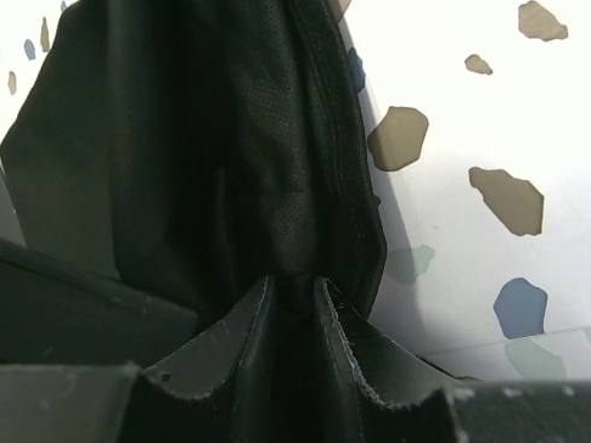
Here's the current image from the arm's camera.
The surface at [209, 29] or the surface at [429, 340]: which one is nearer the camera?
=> surface at [429, 340]
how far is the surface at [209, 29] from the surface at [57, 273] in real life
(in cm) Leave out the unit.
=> 8.8
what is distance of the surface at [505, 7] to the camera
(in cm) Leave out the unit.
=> 9.4
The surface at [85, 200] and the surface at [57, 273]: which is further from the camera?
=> surface at [85, 200]
